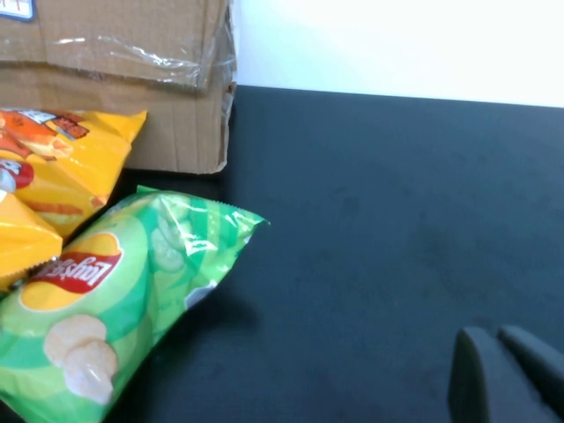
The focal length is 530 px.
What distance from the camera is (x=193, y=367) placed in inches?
13.06

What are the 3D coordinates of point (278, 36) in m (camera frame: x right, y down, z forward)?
(-0.002, -0.219, 0.629)

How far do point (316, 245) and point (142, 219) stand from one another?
14.6cm

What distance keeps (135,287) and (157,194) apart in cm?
7.6

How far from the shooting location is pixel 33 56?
39.4 centimetres

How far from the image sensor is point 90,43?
39.1 cm

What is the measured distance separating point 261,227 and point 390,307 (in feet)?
0.397

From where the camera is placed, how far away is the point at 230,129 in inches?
21.44

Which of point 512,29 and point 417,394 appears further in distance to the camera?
point 512,29

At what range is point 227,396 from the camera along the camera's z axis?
0.319 metres

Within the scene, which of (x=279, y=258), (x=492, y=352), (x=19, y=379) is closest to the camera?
(x=492, y=352)

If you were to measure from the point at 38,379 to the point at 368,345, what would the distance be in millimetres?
199

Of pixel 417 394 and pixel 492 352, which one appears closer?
pixel 492 352

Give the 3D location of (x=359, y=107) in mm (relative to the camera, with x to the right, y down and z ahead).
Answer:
(90, -132, 610)

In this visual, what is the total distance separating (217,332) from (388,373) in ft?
0.372

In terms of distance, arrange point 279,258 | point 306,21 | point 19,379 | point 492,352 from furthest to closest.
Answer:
point 306,21, point 279,258, point 19,379, point 492,352

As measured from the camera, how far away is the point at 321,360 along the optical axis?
0.344 metres

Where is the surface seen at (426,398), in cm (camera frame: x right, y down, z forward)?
(9.0, 10.8, 33.1)

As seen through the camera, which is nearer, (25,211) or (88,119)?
(25,211)

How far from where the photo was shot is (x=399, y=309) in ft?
1.254

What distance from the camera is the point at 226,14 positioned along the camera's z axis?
0.387m

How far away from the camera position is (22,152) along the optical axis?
1.187 feet

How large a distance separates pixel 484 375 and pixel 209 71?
0.363m
